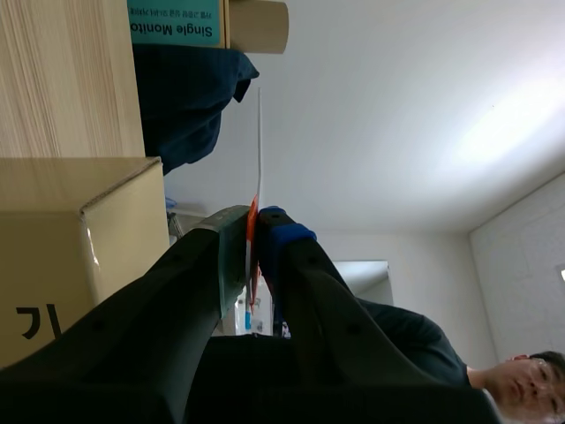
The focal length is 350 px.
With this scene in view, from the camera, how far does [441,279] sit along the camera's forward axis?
242.7 centimetres

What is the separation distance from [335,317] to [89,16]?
38.5 cm

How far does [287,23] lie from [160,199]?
1.525 ft

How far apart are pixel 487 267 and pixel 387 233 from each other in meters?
0.683

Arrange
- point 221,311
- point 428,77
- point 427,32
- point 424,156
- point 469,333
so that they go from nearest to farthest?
point 221,311
point 427,32
point 428,77
point 424,156
point 469,333

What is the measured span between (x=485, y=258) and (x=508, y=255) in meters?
0.233

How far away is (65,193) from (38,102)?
0.167 metres

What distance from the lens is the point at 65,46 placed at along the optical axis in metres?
0.289

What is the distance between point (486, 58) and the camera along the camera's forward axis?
1.100 m

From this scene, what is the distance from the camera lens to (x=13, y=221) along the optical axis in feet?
0.406

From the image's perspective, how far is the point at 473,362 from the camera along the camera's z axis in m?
2.266

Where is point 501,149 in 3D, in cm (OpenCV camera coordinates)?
(96.2, -27.1, 153.6)

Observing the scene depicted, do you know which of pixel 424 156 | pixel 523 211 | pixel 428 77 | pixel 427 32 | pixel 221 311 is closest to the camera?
pixel 221 311

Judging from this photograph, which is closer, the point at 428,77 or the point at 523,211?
the point at 428,77

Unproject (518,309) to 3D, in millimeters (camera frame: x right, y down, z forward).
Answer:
(1370, 593, 2024)

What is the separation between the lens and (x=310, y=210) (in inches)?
85.02

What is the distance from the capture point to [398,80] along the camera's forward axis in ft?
3.914

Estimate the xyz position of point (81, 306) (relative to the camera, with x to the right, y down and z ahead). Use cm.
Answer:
(-8.2, 3.8, 13.5)

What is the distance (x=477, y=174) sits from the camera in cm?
173.2

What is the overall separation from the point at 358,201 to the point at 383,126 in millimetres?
695

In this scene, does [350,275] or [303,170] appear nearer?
[303,170]

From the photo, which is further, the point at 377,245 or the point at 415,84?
the point at 377,245

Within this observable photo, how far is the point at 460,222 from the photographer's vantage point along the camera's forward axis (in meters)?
2.285
